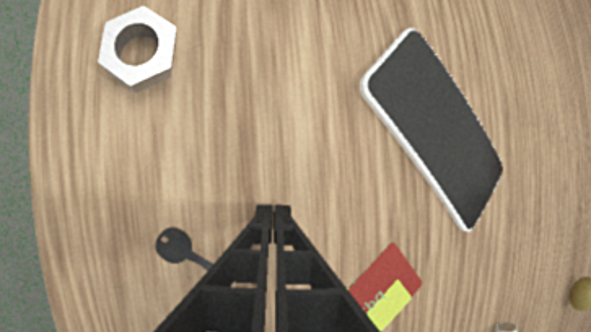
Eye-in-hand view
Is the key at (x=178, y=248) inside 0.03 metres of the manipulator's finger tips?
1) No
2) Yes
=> 1
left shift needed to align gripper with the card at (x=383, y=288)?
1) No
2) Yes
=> 1
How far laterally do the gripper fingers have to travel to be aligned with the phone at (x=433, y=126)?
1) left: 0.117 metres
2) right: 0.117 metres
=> 2
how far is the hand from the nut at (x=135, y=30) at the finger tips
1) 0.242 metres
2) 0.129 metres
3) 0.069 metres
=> 2
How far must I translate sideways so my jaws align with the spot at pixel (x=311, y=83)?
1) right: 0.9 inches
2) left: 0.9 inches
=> 1
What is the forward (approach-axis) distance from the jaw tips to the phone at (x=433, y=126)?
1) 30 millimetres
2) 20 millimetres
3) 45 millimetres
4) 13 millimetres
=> 3
